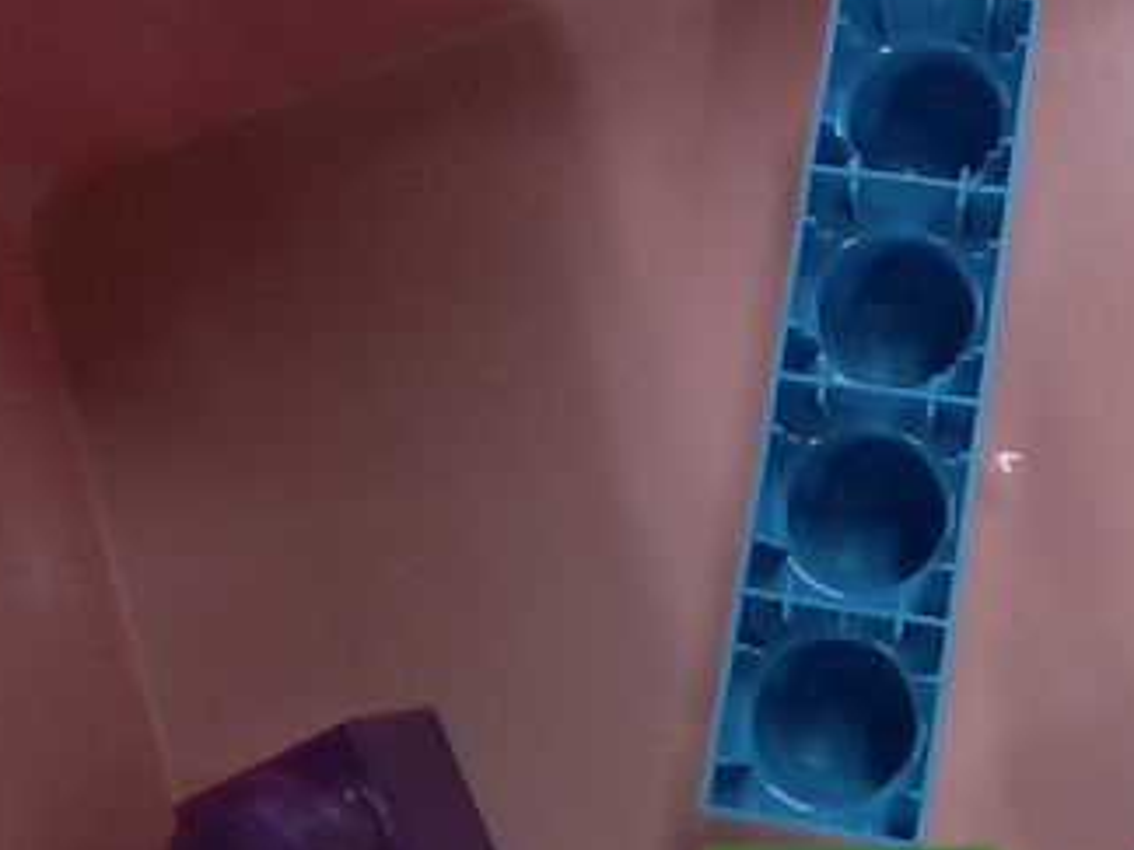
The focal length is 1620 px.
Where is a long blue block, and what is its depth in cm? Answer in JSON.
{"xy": [845, 606], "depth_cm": 23.9}
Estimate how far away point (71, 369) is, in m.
0.292
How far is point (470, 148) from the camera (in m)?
0.292
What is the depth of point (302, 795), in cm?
22.3
